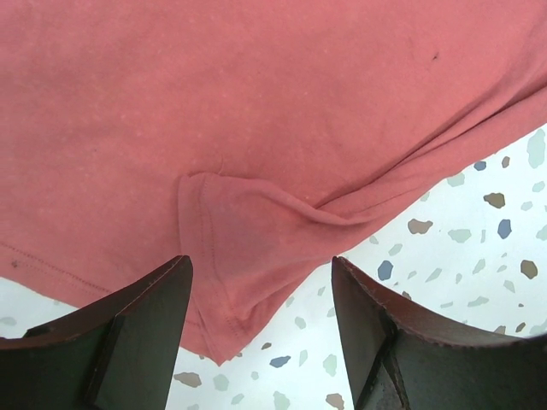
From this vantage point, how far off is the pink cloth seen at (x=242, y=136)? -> 8 in
